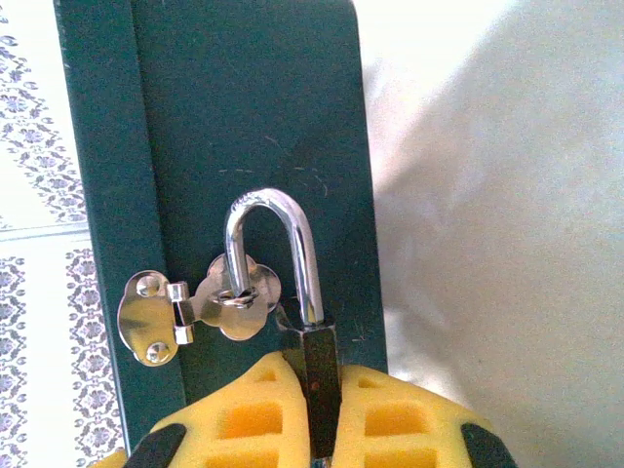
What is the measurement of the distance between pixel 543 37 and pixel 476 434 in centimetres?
6.4

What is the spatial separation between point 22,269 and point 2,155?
0.269m

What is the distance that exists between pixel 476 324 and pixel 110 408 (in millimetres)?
739

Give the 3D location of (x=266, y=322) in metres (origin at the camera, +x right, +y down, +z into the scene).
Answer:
(-0.012, 0.023, 0.104)

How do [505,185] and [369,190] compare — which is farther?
[369,190]

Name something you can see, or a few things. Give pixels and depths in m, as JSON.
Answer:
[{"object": "tin", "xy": [245, 117], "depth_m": 0.100}, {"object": "dark padlock", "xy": [319, 362], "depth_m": 0.078}, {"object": "hasp", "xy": [196, 307], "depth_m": 0.095}]

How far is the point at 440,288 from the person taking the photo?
93 millimetres

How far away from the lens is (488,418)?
83 millimetres

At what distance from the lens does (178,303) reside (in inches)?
3.61

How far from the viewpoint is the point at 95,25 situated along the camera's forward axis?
3.29 inches

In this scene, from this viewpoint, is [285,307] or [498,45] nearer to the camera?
[498,45]

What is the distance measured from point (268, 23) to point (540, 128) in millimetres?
73

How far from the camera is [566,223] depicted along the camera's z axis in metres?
0.061

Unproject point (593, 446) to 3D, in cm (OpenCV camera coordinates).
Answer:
(4.6, 3.4, 6.2)

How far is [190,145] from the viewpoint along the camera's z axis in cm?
9.5

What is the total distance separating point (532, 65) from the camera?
2.49 inches

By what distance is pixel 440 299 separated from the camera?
0.093 meters

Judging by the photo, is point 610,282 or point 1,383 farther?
point 1,383
